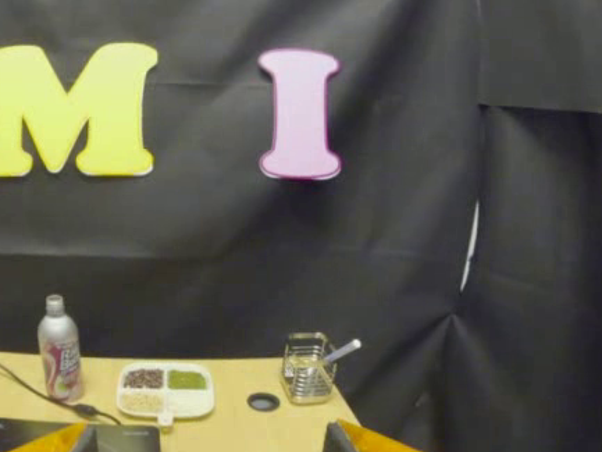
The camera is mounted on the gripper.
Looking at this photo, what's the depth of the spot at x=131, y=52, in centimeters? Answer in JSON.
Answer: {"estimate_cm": 74.8}
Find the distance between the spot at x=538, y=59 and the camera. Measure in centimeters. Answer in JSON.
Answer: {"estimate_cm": 74.3}
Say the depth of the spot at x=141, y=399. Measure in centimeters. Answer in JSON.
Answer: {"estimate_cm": 62.0}
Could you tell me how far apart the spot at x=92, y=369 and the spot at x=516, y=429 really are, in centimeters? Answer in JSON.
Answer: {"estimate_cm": 85.8}
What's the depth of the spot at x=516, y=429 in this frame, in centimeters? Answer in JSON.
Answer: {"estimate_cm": 76.3}
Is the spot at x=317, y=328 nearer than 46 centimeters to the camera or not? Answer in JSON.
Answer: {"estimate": false}
